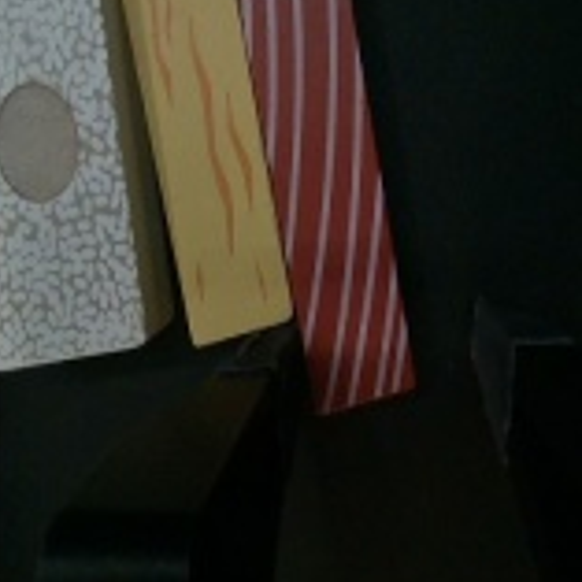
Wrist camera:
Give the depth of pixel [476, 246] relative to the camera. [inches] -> 4.8in.
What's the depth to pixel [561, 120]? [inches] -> 4.6in.
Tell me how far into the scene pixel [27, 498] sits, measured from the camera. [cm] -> 13.8cm.
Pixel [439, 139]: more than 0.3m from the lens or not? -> No.
